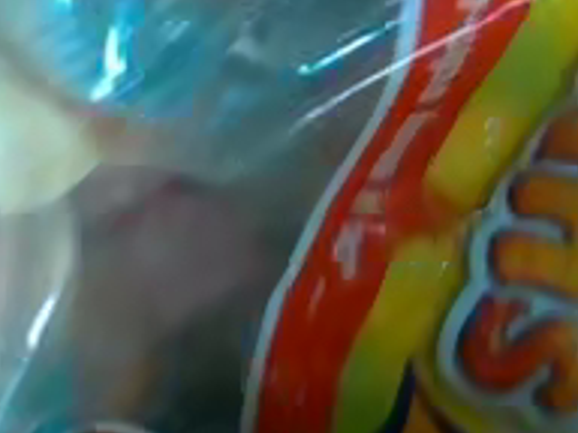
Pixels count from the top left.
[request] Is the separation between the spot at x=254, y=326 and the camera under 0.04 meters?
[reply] no
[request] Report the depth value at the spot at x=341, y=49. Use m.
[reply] Around 0.082 meters.
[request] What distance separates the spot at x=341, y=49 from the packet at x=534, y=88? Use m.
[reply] ~0.017 meters
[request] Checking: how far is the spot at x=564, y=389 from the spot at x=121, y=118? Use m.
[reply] Just about 0.045 meters.
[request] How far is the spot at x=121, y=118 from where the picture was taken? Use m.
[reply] That's 0.084 meters.
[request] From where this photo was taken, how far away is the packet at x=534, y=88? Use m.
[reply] I'd say 0.083 meters.
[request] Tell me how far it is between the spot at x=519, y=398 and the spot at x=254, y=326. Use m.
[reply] Best guess: 0.025 meters.
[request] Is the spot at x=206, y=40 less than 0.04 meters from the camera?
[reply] no
